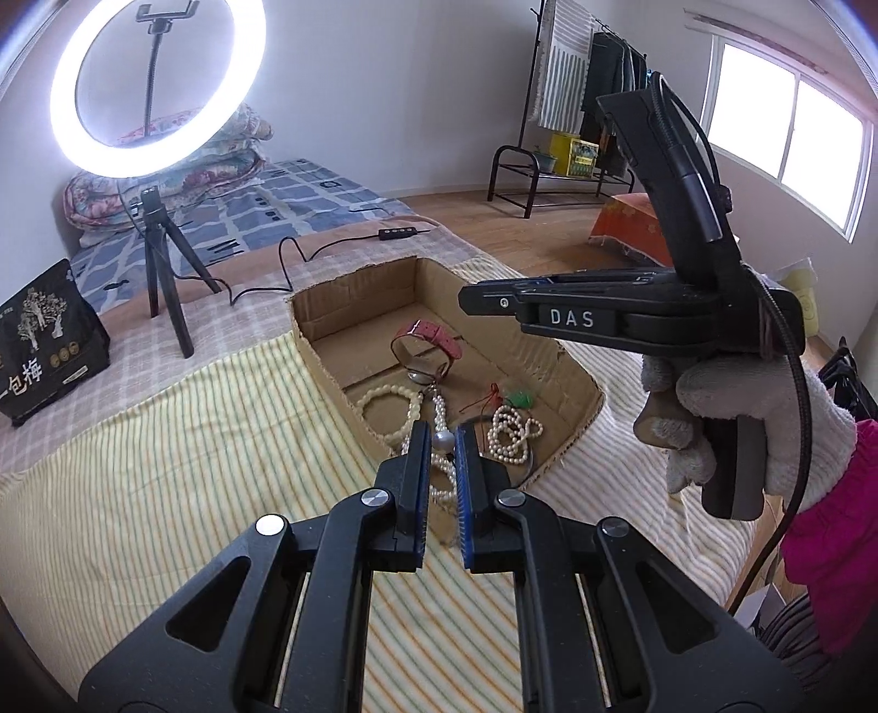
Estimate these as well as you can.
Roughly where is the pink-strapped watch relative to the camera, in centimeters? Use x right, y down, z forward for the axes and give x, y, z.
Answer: (-1.3, 2.4, 31.1)
